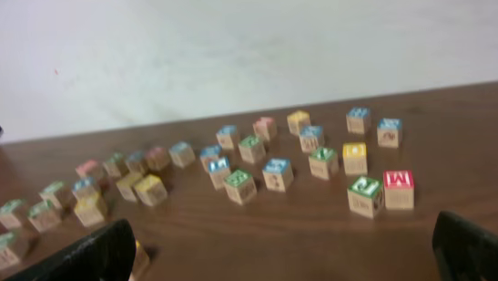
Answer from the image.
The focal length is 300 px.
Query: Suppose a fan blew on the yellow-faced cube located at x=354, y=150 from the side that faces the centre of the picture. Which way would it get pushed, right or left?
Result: right
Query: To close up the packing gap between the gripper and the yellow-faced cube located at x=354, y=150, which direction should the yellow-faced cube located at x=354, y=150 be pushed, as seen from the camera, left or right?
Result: left
